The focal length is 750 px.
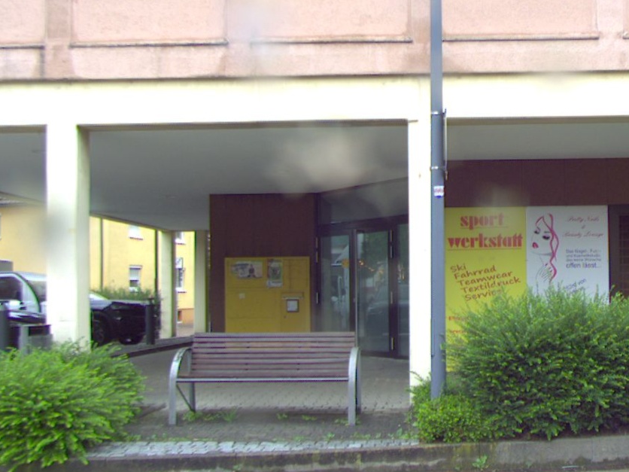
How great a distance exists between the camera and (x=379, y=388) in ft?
29.1

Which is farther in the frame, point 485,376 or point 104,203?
point 104,203

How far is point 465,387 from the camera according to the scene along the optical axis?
6778mm

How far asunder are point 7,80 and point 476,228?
6116 mm

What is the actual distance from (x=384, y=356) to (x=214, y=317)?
3.76 m

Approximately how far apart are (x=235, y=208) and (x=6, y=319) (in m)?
4.20

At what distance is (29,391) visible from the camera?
6.19 m

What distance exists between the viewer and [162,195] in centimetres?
1541

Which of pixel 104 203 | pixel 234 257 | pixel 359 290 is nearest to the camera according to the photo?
pixel 359 290

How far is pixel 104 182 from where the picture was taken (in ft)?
45.1

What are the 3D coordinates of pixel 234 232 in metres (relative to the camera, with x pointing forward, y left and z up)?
(14.46, 1.46, 0.04)

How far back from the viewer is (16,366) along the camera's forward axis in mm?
6506

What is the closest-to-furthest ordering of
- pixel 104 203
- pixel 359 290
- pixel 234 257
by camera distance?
pixel 359 290 → pixel 234 257 → pixel 104 203

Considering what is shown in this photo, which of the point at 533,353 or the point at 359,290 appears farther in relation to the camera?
the point at 359,290

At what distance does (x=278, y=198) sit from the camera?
14362 mm

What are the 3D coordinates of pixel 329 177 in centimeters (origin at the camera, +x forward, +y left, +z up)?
(1300, -29, 96)

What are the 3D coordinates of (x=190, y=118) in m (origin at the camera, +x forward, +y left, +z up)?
(8.51, 1.32, 1.23)

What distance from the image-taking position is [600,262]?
10.3 meters

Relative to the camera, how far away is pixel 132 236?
41.2 metres

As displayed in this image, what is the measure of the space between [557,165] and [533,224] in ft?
2.89

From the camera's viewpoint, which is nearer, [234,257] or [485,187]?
[485,187]

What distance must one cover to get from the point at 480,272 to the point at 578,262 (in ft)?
4.65

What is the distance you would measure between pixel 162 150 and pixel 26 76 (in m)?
2.21
